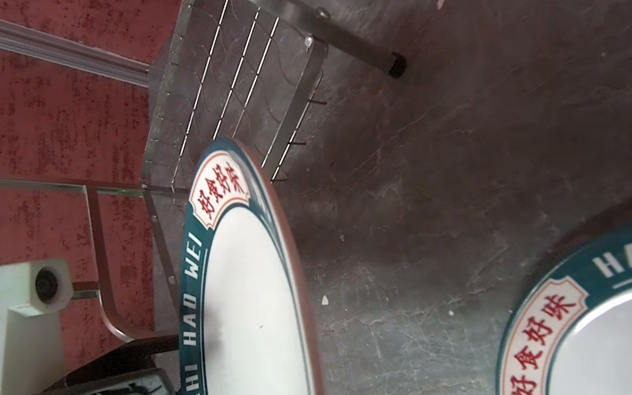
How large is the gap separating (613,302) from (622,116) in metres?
0.09

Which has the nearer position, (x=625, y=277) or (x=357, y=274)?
(x=625, y=277)

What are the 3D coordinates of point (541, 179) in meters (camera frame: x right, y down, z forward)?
(0.127, -0.009, 0.201)

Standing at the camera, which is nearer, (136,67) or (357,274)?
(357,274)

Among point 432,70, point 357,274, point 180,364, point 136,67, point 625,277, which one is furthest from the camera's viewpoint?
point 136,67

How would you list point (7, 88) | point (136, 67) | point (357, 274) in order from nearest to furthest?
1. point (357, 274)
2. point (7, 88)
3. point (136, 67)

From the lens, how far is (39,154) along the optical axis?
68.4 centimetres

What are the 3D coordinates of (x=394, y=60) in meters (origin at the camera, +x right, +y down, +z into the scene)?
(0.058, -0.093, 0.273)

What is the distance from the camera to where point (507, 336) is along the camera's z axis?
7.43 inches

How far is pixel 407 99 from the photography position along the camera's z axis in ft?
0.90

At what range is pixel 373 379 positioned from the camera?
277mm

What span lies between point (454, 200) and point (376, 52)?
111mm

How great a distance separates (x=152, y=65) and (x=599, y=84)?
800 millimetres

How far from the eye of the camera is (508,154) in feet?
0.71

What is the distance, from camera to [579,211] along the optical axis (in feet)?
0.60

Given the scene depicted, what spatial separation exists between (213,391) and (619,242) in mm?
202

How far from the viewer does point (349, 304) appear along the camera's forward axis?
0.30m

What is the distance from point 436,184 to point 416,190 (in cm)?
1.6

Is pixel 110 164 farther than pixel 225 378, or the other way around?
pixel 110 164

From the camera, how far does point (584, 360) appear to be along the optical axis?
16.9 cm

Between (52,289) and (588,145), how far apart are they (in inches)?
12.69

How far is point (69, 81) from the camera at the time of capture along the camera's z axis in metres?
0.75

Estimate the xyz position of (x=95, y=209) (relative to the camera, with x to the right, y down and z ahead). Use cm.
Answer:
(-26.8, 1.6, 43.6)
